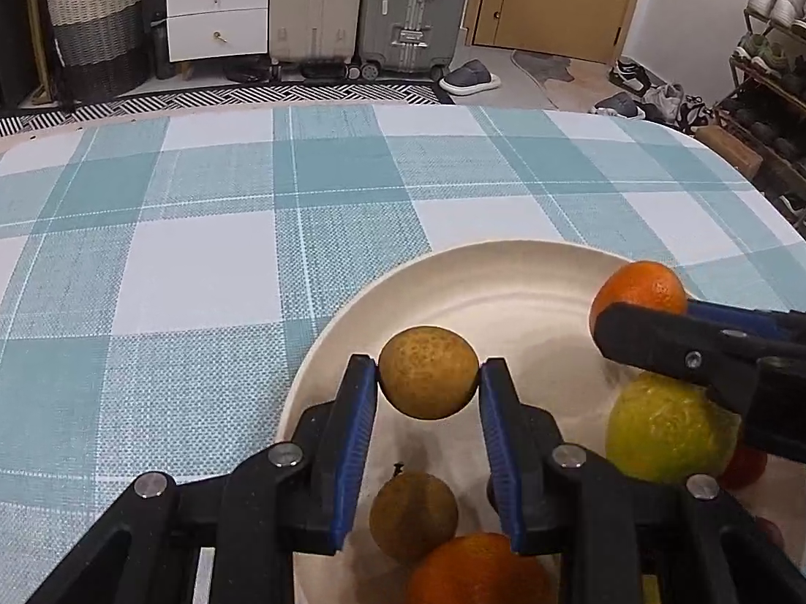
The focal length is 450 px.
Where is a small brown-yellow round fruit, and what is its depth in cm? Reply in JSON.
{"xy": [429, 367], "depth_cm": 11.6}
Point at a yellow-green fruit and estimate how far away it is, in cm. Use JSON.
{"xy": [665, 433], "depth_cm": 11.2}
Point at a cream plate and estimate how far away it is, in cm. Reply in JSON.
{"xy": [514, 297], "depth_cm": 19.1}
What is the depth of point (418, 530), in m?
0.102
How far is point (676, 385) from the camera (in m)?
0.120
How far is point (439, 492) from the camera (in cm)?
11.2
